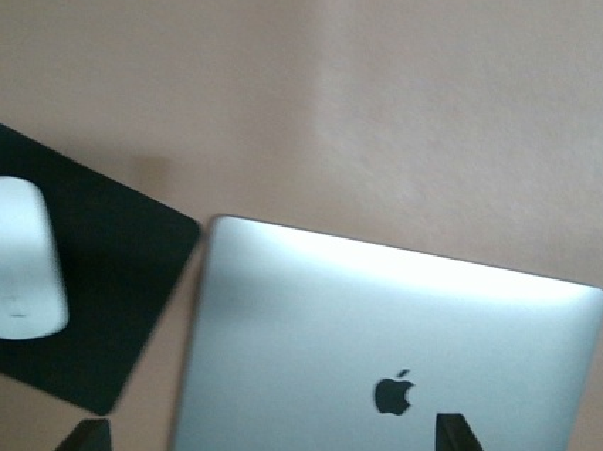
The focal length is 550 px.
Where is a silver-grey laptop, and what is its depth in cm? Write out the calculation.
Position in the image: (332, 345)
Edge pixels: (191, 350), (573, 423)
Apparent size = sqrt((573 - 191)**2 + (423 - 350)**2) = 389 px
Physical size ~ 30.4 cm
Distance = focal length * physical size / apparent size = 550 * 30.4 / 389 = 43.0 cm
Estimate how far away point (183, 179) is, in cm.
38.5
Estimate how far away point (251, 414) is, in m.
0.41
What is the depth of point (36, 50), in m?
0.36
